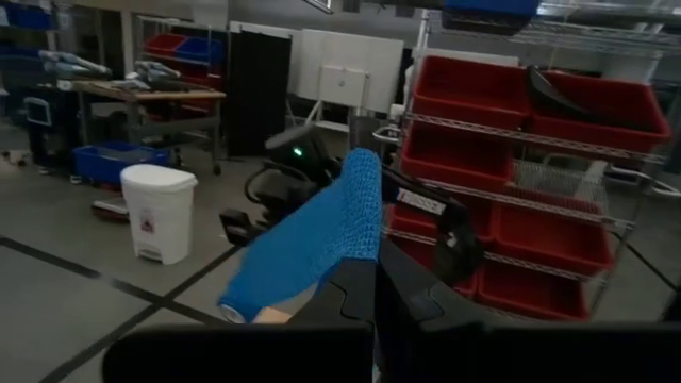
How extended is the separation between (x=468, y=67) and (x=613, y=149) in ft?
2.610

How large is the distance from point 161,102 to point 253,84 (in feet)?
5.063

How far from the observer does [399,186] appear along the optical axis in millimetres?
530

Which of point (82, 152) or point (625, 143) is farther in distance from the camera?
point (82, 152)

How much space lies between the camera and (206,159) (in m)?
4.896

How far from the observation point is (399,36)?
206.27 inches

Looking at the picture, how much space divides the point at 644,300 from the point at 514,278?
5.746 feet

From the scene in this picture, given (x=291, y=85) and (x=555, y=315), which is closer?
(x=555, y=315)

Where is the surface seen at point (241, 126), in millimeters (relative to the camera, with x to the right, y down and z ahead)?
(-1469, -993, 4977)

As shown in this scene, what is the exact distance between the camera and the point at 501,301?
74.84 inches

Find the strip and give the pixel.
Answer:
(314,234)

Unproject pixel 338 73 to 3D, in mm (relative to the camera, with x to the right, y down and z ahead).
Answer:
(-55, -1837, 5233)

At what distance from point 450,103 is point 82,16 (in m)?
5.686

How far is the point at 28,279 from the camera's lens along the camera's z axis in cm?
209.5

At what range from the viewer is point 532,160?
2.169 meters

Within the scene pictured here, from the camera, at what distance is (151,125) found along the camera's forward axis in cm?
332.7

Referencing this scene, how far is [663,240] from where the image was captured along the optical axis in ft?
13.301

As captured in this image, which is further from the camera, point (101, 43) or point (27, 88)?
point (101, 43)
